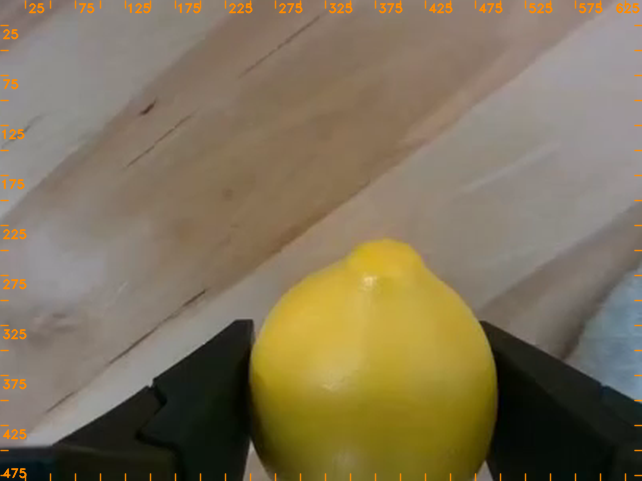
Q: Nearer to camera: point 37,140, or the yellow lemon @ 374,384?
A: yellow lemon @ 374,384
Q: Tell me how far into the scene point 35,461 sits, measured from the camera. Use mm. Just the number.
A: 34
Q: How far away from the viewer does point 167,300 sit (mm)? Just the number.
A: 117
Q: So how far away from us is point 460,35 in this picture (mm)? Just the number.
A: 101
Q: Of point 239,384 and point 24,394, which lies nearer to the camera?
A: point 239,384
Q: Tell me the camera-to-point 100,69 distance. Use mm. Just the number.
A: 95
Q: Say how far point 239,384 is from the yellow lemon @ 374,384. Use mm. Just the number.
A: 26
